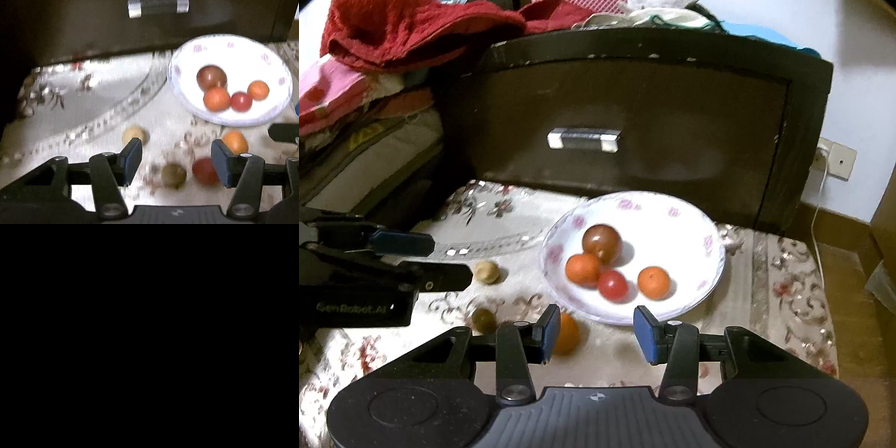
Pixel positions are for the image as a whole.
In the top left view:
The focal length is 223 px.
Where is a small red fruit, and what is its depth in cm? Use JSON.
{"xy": [240, 101], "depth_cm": 27.0}
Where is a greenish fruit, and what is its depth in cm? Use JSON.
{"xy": [173, 175], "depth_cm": 21.3}
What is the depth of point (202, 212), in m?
0.056
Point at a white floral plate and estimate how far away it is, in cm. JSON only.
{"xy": [273, 61], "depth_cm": 32.4}
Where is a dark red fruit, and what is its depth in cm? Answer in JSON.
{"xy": [211, 77], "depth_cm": 28.4}
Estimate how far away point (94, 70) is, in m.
0.339
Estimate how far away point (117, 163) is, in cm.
10.4
